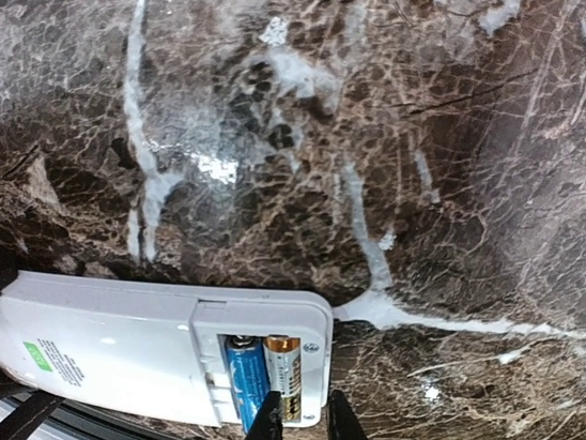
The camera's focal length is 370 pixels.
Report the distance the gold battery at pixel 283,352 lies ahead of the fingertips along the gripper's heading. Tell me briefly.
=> Roughly 0.005 metres.
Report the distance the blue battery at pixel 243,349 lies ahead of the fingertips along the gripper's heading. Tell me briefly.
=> Roughly 0.006 metres.
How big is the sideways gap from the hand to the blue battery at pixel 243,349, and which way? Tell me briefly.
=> 0.016 metres to the left, approximately.
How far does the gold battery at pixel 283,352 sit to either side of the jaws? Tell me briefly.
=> About 0.005 metres to the left, I think.
